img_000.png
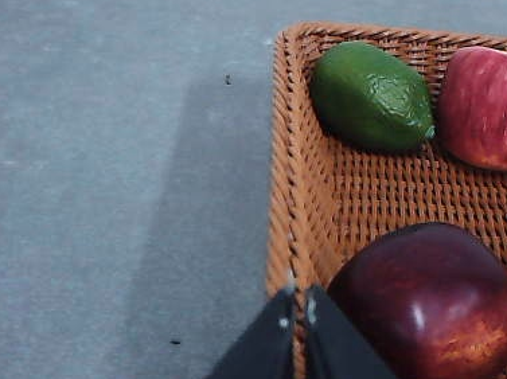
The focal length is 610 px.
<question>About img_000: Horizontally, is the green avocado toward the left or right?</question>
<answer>right</answer>
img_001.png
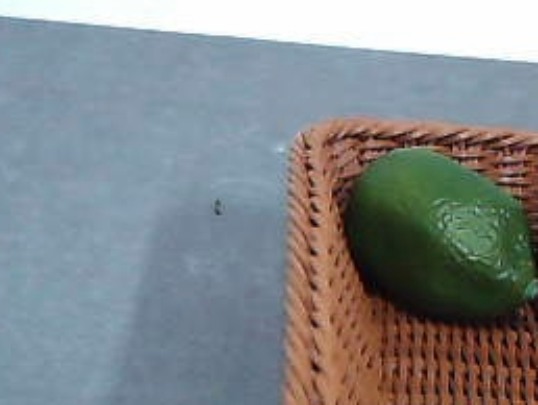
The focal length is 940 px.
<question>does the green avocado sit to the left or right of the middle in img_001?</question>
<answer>right</answer>
